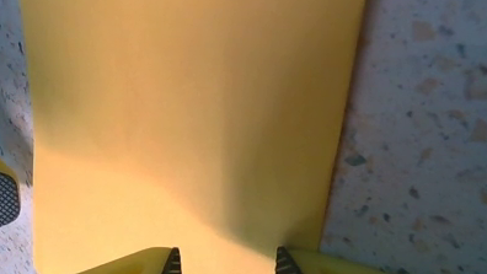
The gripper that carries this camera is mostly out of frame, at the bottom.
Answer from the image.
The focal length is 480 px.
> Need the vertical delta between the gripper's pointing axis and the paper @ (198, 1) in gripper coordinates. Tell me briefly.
I'd say 4.9 centimeters up.
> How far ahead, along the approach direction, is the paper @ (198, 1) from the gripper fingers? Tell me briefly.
Around 1.6 centimeters to go.
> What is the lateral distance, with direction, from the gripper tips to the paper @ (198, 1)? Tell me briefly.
That's 0.6 centimeters to the left.
